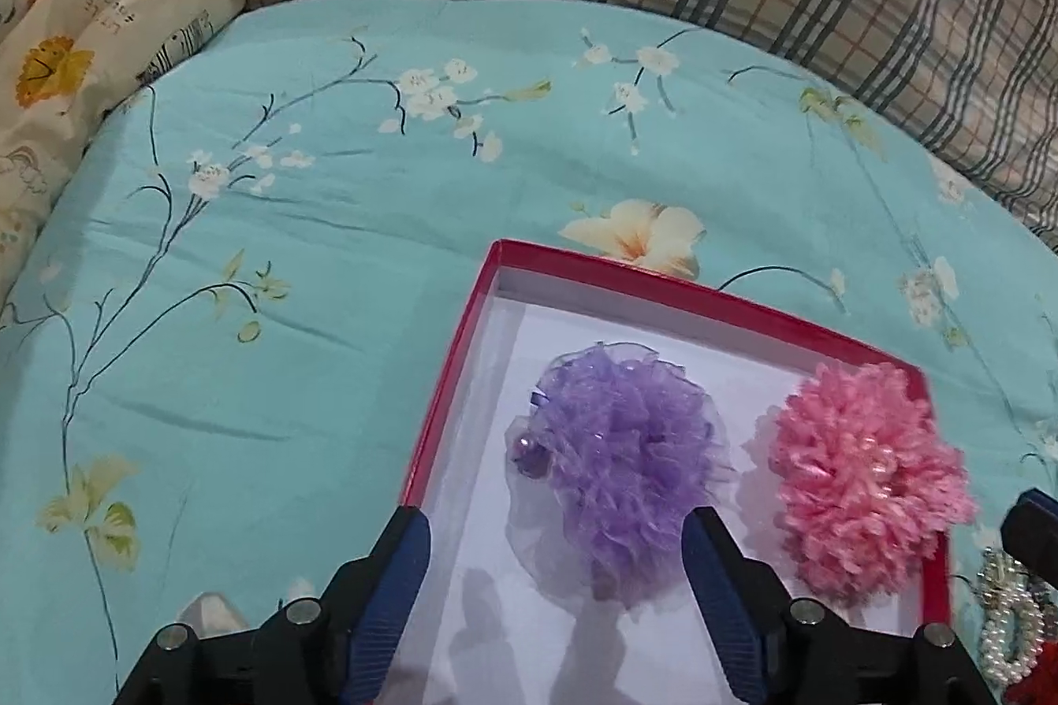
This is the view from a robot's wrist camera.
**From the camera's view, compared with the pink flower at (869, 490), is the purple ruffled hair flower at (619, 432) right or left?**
Left.

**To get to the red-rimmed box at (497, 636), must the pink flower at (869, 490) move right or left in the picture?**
Left.

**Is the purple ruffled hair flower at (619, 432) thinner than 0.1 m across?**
Yes.

